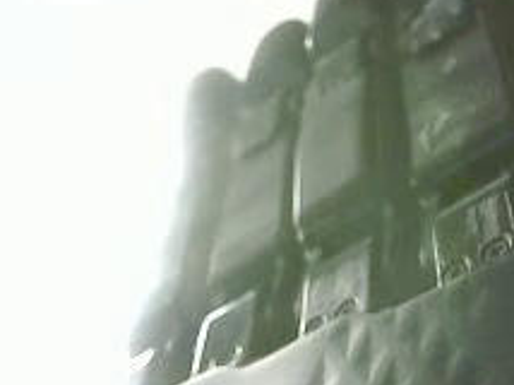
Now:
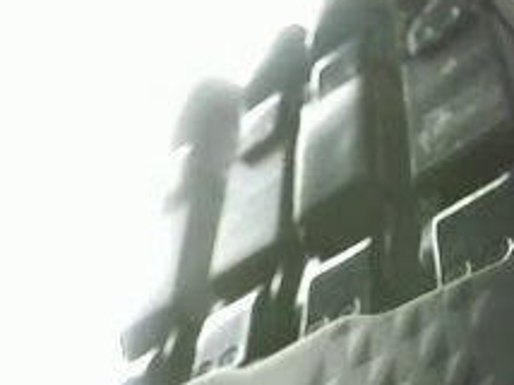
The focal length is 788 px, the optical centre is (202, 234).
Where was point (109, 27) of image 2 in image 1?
out of view
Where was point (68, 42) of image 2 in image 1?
out of view
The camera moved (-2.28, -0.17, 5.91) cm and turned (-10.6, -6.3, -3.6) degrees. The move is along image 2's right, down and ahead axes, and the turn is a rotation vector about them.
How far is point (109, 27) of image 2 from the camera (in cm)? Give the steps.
Match in image 1: out of view, so can't triangulate
Depth: about 37.4 cm
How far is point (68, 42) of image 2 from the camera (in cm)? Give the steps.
Match in image 1: out of view, so can't triangulate
Depth: about 39.0 cm
